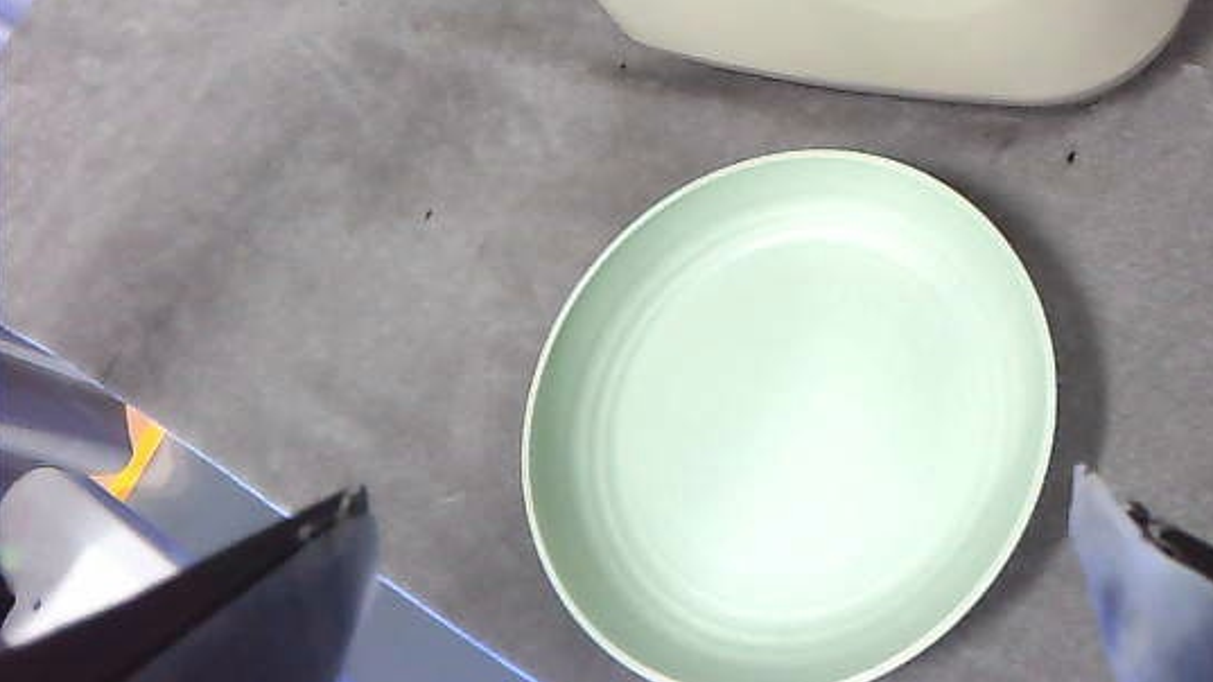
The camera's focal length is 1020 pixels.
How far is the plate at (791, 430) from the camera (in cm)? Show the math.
Actual span ≈ 19.8 cm
Edge pixels: (585, 632), (991, 227)
Span in pixels = √((991 − 585)² + (632 − 227)²) = 573 px
Distance from the camera = focal length × actual span ÷ span in pixels = 1020 × 19.8 ÷ 573 = 35.2 cm
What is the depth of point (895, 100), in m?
0.414
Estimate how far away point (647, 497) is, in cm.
38.7
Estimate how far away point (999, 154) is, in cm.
38.5
